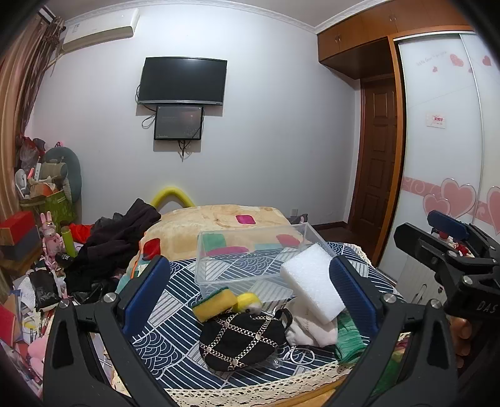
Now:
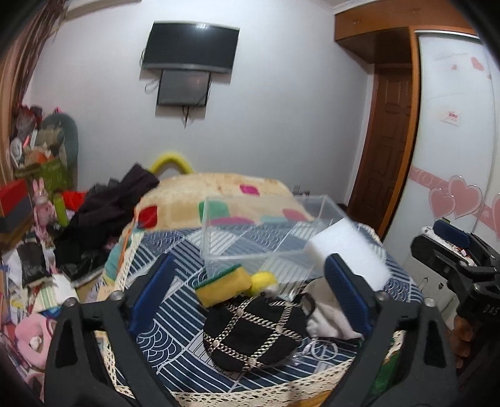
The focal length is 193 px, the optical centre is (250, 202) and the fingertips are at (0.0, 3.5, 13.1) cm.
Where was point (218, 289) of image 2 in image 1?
[210, 307]
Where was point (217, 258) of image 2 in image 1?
[211, 283]
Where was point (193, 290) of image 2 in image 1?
[191, 309]
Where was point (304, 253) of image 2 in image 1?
[280, 276]
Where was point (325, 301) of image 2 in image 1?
[302, 315]
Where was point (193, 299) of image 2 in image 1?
[191, 317]
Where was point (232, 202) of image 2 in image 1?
[228, 233]
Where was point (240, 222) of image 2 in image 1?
[235, 252]
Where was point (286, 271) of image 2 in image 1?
[271, 292]
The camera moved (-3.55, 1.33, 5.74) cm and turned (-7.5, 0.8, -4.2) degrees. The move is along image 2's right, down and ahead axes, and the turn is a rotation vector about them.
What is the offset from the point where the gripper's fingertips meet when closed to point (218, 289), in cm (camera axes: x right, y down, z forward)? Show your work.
Same point in image 1: (210, 307)
Lens distortion: too large to triangulate
Estimated depth ≈ 20.0 cm
Right of the camera ≈ -3.6 cm
Down from the camera ≈ 9.9 cm
Offset = (right, down, depth) - fingertips = (-3.6, 9.9, 20.0) - (0.0, 3.5, 13.1) = (-3.6, 6.4, 6.9) cm
Between the fingers? no
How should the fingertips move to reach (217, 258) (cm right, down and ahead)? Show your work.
Same point in image 1: (211, 283)
Lens distortion: too large to triangulate
Estimated depth ≈ 22.7 cm
Right of the camera ≈ -4.0 cm
Down from the camera ≈ 6.9 cm
Offset = (right, down, depth) - fingertips = (-4.0, 6.9, 22.7) - (0.0, 3.5, 13.1) = (-4.0, 3.4, 9.6) cm
Between the fingers? no
